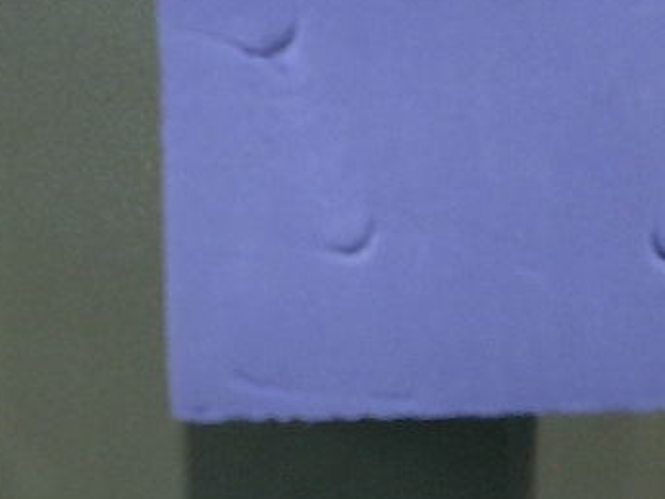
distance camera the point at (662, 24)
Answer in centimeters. 10.5 cm
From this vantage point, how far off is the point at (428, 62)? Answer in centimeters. 10.4 cm
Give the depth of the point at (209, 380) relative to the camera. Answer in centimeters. 10.2 cm
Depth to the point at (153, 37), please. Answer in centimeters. 16.1 cm
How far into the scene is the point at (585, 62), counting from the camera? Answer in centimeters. 10.5 cm
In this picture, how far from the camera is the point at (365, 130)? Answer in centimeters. 10.3 cm
